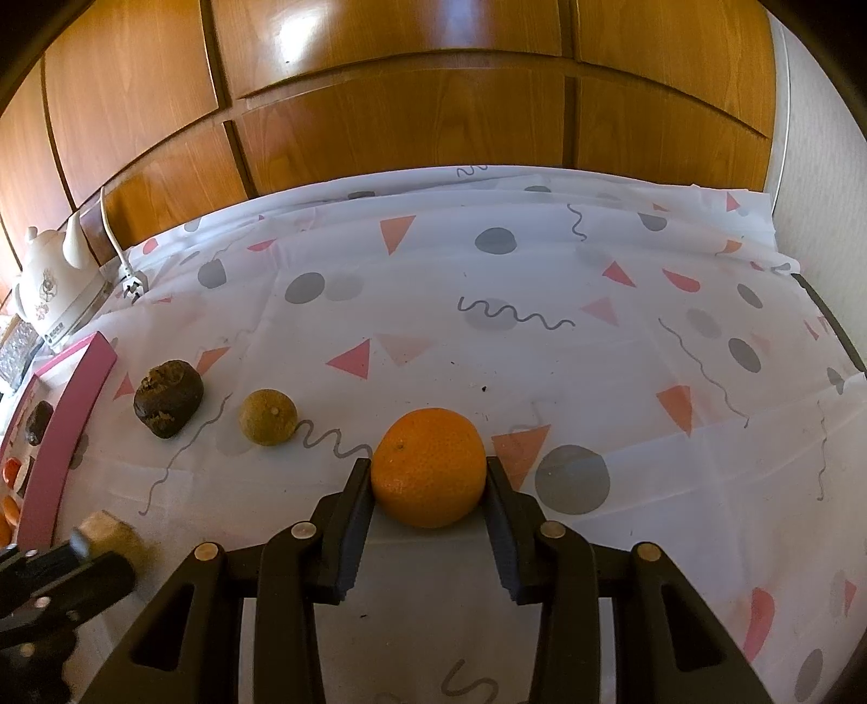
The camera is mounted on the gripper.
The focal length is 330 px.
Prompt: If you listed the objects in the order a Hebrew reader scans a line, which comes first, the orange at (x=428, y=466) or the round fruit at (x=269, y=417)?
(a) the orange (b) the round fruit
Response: (a) the orange

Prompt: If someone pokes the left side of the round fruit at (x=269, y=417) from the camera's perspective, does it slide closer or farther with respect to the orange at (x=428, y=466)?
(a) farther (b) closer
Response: (b) closer

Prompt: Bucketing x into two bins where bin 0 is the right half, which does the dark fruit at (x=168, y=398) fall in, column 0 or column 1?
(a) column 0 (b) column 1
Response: (b) column 1

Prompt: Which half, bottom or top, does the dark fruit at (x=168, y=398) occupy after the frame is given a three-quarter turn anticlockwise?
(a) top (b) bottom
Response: (a) top

